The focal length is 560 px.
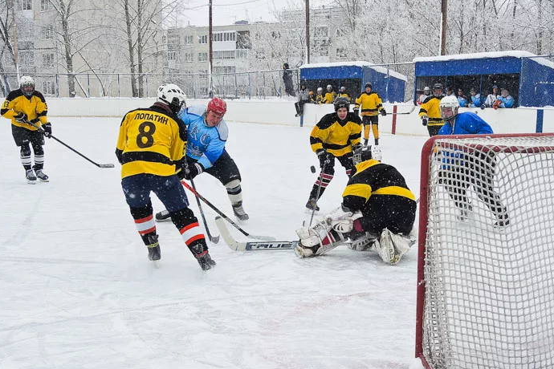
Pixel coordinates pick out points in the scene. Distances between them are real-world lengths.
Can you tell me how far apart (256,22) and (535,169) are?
1386 inches

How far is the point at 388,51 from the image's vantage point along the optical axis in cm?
2508

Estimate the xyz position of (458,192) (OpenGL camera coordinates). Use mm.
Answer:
(712, -33, -2194)

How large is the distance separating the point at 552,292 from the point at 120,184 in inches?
212

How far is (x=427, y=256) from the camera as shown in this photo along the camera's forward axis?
2.09m

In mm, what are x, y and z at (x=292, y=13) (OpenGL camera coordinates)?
(883, 9637, -31602)

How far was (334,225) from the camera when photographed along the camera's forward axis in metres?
3.71

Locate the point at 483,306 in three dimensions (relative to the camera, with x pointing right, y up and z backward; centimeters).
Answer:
(94, -56, -254)

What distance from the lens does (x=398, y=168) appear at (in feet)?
26.8

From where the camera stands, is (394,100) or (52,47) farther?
(52,47)

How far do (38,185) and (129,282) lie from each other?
388 centimetres

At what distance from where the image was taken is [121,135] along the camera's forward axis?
3379 millimetres

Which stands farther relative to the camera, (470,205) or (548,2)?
(548,2)

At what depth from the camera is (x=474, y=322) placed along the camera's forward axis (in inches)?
87.3

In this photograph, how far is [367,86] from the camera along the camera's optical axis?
37.0 feet

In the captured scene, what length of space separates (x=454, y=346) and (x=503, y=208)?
2.01 feet

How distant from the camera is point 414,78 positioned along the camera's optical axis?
15.3m

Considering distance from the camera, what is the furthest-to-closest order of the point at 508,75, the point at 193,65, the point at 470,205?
the point at 193,65, the point at 508,75, the point at 470,205

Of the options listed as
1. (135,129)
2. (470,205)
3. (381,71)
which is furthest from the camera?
(381,71)

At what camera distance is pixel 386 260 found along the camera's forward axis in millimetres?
3599

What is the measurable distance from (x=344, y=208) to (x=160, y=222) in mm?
1848

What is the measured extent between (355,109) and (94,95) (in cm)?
2033

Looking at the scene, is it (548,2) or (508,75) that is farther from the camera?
(548,2)
